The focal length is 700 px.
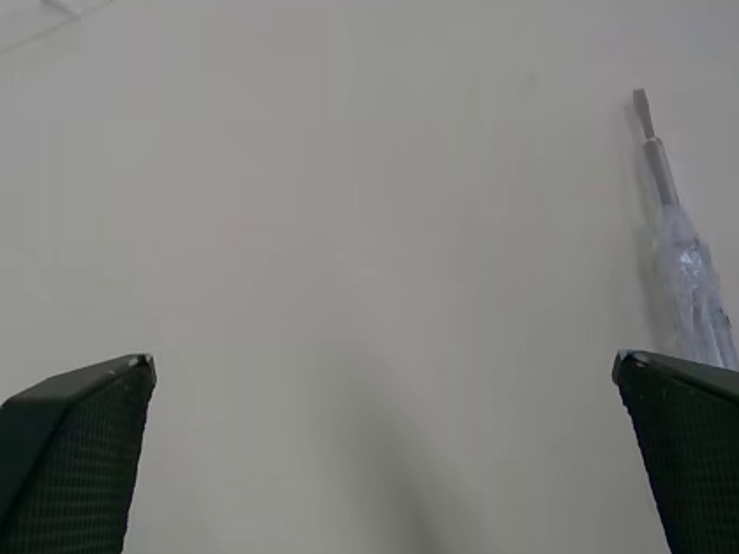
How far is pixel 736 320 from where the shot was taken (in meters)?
0.179

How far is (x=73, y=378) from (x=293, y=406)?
0.112 metres

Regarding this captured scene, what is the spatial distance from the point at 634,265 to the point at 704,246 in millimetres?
19

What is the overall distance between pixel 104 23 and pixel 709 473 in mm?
307

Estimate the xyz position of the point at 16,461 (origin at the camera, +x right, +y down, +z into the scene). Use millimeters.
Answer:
(-33, 17, 61)

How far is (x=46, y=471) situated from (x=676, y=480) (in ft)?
0.239

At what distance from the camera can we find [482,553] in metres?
0.161

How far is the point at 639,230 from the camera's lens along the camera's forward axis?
202mm

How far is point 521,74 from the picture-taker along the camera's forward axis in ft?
0.801

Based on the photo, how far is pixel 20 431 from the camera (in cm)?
6.5

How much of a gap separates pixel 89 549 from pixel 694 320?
161mm

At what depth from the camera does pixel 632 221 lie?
205mm

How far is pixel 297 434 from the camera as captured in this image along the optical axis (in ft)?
0.609

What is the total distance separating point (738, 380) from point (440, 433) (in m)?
0.106

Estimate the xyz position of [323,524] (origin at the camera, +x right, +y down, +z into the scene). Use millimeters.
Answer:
(-12, 63, 171)

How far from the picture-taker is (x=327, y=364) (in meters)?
0.196

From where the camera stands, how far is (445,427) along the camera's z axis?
0.181 meters

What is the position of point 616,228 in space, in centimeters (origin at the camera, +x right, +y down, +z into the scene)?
(7.1, -1.4, 20.4)
